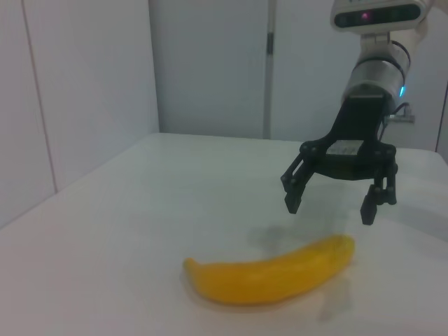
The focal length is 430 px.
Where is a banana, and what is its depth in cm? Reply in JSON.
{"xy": [281, 278], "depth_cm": 39.6}
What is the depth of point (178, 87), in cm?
93.5
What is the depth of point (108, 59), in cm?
74.4
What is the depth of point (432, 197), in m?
0.594
